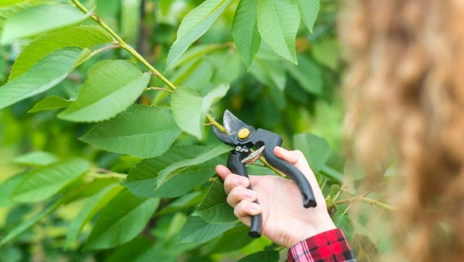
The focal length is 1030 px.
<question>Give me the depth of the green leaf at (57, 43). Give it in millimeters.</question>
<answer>1375</answer>
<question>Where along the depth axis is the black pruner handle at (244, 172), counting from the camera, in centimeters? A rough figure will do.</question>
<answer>144</answer>
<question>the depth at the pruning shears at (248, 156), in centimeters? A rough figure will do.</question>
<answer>144</answer>
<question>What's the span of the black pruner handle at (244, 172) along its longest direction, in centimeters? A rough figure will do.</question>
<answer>13</answer>
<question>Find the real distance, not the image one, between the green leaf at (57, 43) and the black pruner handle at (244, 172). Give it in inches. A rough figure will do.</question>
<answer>12</answer>
